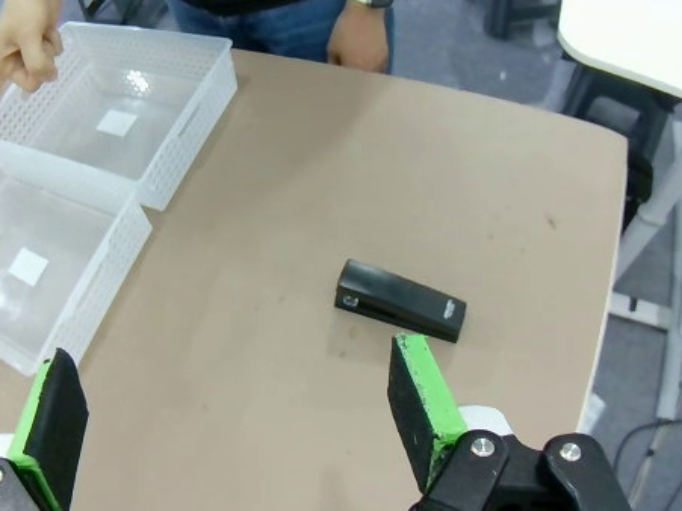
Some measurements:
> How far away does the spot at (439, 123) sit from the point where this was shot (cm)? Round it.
59 cm
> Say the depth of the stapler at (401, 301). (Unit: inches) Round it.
18 in
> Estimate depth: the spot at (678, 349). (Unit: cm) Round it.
127 cm
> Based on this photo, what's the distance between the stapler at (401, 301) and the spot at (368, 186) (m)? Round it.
0.15 m
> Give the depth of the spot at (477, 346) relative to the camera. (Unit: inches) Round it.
19 in
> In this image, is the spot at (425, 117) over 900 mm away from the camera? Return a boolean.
False
